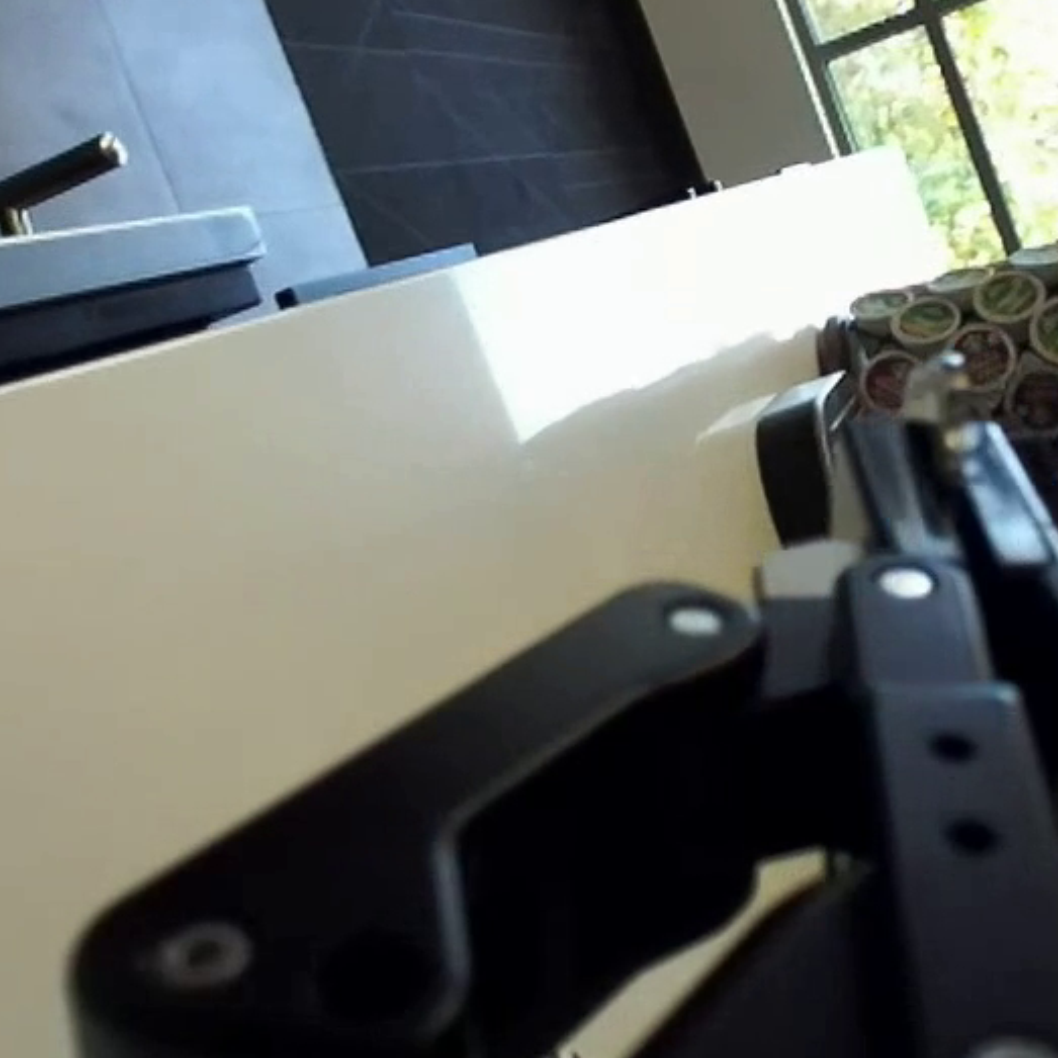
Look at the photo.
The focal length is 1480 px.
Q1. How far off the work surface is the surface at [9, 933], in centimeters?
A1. 0.0 centimeters

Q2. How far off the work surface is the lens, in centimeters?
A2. 20.9 centimeters

